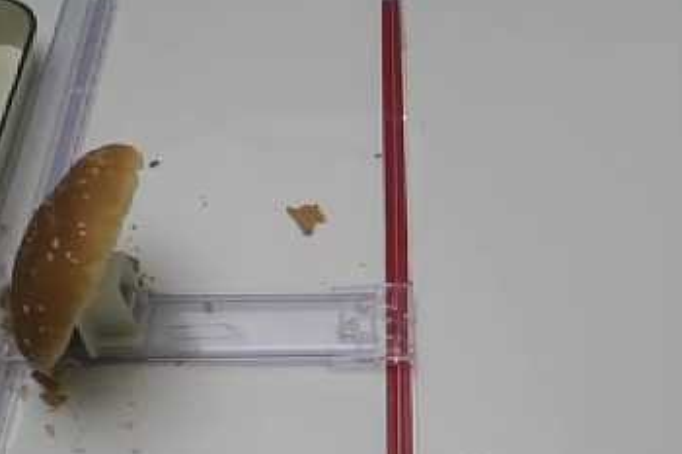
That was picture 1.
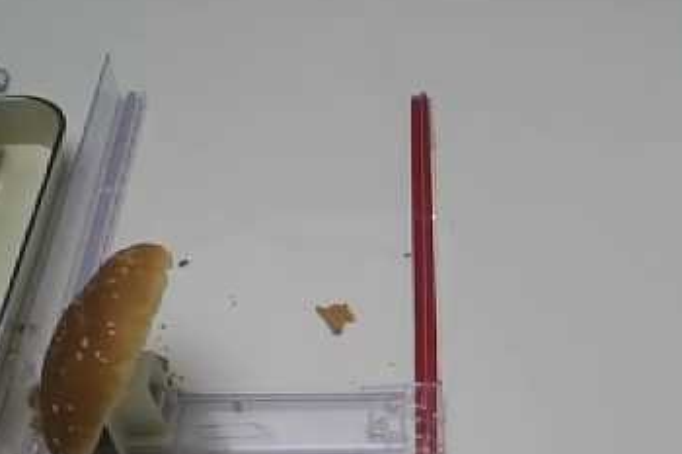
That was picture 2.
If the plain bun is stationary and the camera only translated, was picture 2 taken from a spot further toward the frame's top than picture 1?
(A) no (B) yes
(B)
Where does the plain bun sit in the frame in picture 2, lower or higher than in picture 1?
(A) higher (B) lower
(B)
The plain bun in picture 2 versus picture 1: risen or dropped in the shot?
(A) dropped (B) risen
(A)
